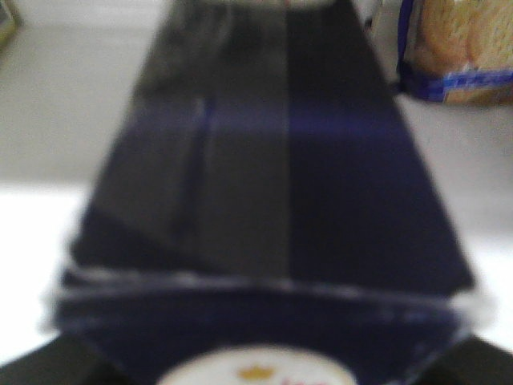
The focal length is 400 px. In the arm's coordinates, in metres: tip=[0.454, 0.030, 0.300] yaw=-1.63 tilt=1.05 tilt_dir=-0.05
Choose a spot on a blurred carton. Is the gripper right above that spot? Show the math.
Blurred carton: at (280, 200)
Going straight down, the gripper lands at: (255, 279)
Offset right in the image ≈ 0.003 m
Offset up in the image ≈ -0.013 m (measured parallel to the ground, though from here the point appears above the landing spot)
Image right, in the arm's axes = (cos(yaw), sin(yaw)) = (cos(-1.63), sin(-1.63)) = (-0.059, -0.998)
Image up, in the arm's axes = (-sin(yaw), cos(yaw)) = (0.998, -0.059)
Move = offset right × image right + offset up × image up = 0.003 × (-0.059, -0.998) + (-0.013) × (0.998, -0.059) = (-0.013, -0.002) m
Goal = tip + move = (0.454, 0.030) + (-0.013, -0.002) = (0.441, 0.028) m
Distance to move = √((-0.013)² + (-0.002)²) = 0.013 m
Lined up (within 0.02 m)? 0.013 < 0.02, so yes
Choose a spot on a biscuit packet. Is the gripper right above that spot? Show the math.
Biscuit packet: at (457, 48)
Going straight down, the gripper lands at: (255, 279)
Offset right in the image ≈ 0.111 m
Offset up in the image ≈ 0.145 m
Image right, in the arm's axes = (cos(yaw), sin(yaw)) = (cos(-1.63), sin(-1.63)) = (-0.059, -0.998)
Image up, in the arm's axes = (-sin(yaw), cos(yaw)) = (0.998, -0.059)
Move = offset right × image right + offset up × image up = 0.111 × (-0.059, -0.998) + 0.145 × (0.998, -0.059) = (0.138, -0.119) m
Goal = tip + move = (0.454, 0.030) + (0.138, -0.119) = (0.592, -0.089) m
Distance to move = √(0.138² + (-0.119)²) = 0.182 m
Lined up (within 0.02 m)? 0.182 ≥ 0.02, so no
